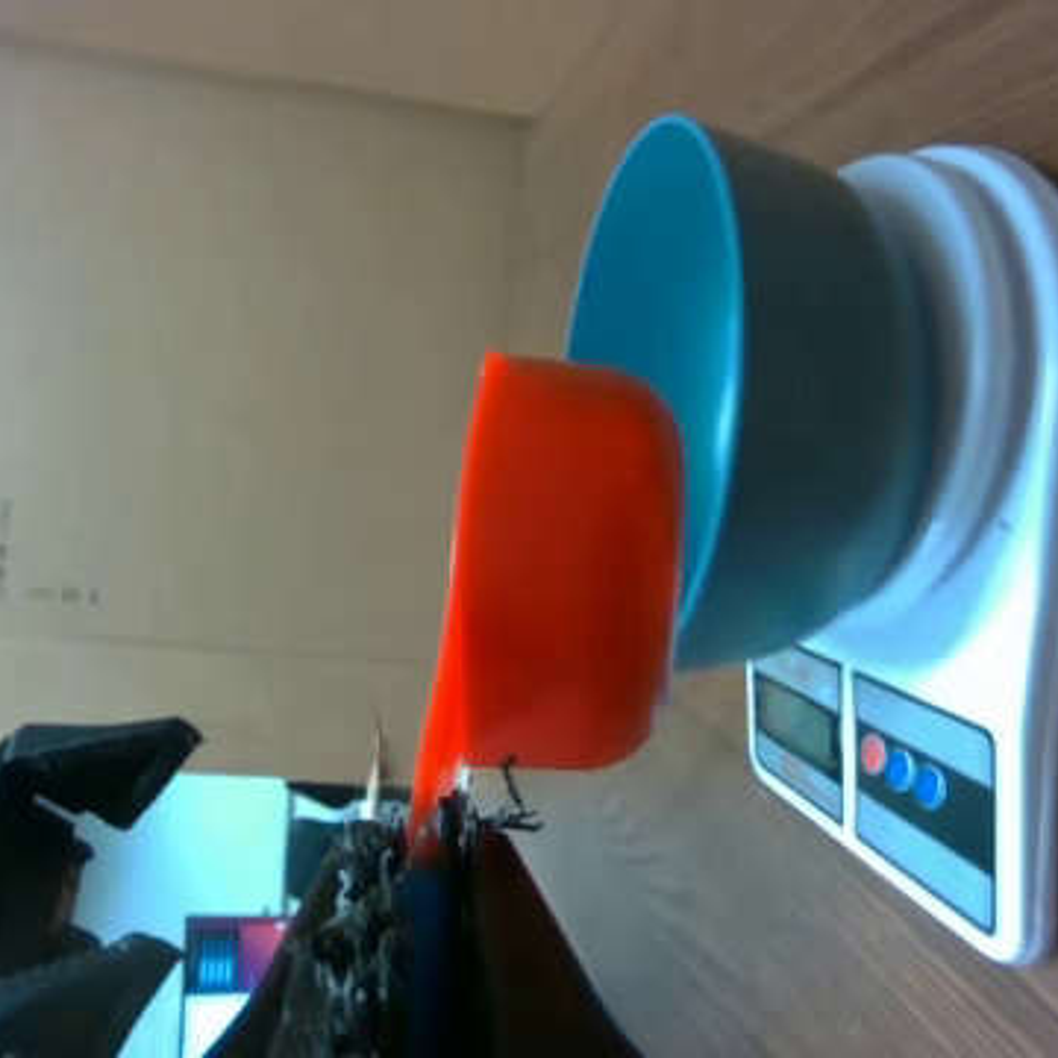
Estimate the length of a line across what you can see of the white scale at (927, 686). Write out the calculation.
Actual size ≈ 21.2 cm
Edge pixels: (894, 882), (971, 149)
Apparent size = √((971 − 894)² + (882 − 149)²) = 737 px
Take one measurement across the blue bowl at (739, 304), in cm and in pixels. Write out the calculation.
Actual size ≈ 14.5 cm
Edge pixels: (665, 115), (841, 608)
Apparent size = √((841 − 665)² + (608 − 115)²) = 523 px
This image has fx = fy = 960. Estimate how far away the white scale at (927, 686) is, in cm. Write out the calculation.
Depth = focal length × actual size ÷ apparent size = 960 × 21.2 ÷ 737 = 27.6 cm
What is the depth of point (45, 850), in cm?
39.9
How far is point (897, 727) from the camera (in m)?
0.282
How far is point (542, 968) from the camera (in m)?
0.064
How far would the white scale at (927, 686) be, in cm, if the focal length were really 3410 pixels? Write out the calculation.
Depth = focal length × actual size ÷ apparent size = 3410 × 21.2 ÷ 737 = 98.1 cm
